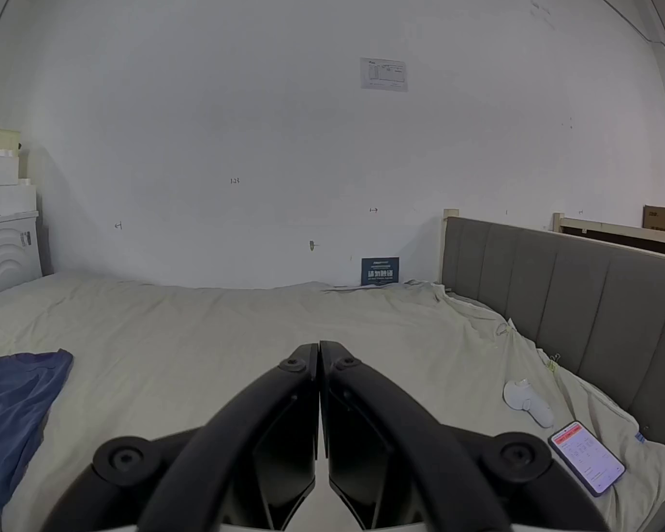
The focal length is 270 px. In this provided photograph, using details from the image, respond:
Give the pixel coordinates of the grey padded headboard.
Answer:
[588,306]

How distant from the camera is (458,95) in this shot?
107.8 cm

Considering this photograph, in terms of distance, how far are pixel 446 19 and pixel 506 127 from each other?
673mm

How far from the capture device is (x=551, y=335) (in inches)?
20.18

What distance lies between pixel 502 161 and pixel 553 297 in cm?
96.4

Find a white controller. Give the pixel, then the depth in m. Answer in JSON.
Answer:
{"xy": [526, 401], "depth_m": 0.405}

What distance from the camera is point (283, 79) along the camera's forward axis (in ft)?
3.288

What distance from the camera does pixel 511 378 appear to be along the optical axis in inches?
19.13

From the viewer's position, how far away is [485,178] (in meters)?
1.191

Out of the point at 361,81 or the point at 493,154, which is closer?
the point at 361,81

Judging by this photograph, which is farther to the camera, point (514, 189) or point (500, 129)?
point (514, 189)

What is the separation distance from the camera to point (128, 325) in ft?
2.251

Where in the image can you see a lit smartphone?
[586,457]

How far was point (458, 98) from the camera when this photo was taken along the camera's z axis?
3.550ft

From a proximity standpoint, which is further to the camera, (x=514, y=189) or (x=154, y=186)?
(x=514, y=189)

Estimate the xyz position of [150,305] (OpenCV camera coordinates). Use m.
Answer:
(-0.659, 0.165, 0.860)

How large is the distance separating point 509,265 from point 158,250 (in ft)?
4.611

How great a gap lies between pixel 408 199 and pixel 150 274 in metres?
1.286

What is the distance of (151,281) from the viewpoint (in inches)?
45.89

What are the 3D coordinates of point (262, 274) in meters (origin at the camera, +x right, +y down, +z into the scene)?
(-0.312, 0.042, 1.204)
